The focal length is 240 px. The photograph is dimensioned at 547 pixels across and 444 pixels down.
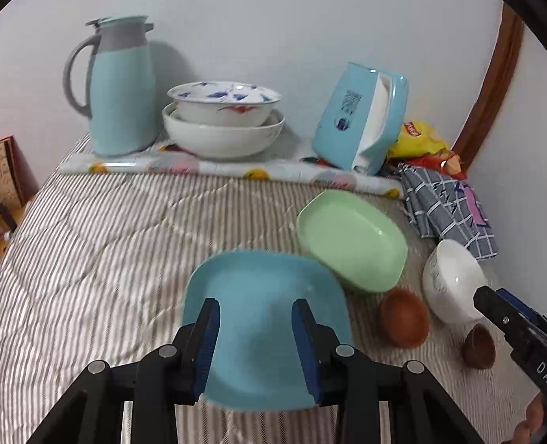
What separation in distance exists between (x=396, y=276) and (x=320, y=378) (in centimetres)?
23.1

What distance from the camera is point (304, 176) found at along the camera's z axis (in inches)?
14.19

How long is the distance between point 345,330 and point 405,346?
79mm

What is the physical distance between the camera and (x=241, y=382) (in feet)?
0.547

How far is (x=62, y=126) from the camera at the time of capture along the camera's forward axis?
1.222ft

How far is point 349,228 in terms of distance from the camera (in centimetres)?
32.7

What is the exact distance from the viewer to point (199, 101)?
278 mm

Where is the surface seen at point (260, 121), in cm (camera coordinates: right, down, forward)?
(-1.7, -15.1, 34.2)

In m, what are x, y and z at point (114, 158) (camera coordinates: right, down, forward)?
(-0.242, -0.105, 0.309)

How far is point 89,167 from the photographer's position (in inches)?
11.26

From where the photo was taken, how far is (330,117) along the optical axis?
15.52 inches

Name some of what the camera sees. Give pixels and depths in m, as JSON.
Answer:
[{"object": "blue plate", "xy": [266, 325], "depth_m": 0.208}, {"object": "striped quilt", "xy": [94, 270], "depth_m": 0.205}]

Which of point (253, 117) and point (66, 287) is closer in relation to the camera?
point (66, 287)

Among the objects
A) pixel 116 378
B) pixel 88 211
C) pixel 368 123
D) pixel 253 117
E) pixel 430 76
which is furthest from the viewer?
pixel 430 76

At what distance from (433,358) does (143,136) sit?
1.758 feet

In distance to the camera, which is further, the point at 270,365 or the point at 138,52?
the point at 138,52

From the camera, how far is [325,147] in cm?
42.4
